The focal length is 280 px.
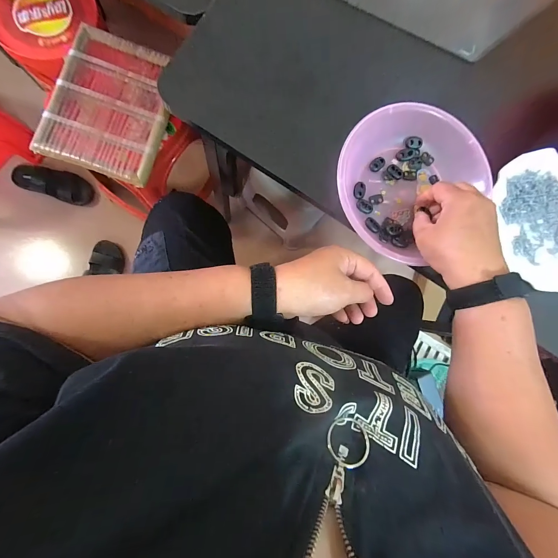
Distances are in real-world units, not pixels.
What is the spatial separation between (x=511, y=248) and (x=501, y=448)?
0.254 metres

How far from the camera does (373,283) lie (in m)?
0.289

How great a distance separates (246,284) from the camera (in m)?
0.243

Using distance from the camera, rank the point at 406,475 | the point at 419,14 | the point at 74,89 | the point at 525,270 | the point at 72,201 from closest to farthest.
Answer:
the point at 406,475 → the point at 525,270 → the point at 419,14 → the point at 74,89 → the point at 72,201

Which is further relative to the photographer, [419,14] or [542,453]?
[419,14]

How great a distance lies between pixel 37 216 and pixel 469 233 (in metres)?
1.373

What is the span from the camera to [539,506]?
242 millimetres

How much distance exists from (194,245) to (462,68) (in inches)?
19.93

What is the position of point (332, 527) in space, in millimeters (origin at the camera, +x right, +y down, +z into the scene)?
(30, 139, 158)

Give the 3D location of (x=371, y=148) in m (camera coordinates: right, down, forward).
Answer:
(0.116, -0.164, 0.354)

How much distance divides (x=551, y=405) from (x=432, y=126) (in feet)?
1.077

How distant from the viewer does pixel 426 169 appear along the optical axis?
0.375 metres

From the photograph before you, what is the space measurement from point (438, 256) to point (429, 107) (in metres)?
0.188

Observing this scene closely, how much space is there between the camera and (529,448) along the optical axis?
0.839 feet

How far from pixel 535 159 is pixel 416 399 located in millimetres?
368

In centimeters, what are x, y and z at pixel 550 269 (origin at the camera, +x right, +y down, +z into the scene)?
(36.1, -1.3, 37.4)

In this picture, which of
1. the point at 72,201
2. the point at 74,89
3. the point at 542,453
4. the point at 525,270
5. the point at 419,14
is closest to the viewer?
the point at 542,453

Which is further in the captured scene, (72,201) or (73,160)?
(72,201)

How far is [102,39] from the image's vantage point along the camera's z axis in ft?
1.956

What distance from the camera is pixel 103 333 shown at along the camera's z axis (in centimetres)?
23.5

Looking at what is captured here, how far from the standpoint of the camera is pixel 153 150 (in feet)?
1.996

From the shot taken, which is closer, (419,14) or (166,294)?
(166,294)

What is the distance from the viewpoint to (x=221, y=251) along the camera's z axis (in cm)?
62.6
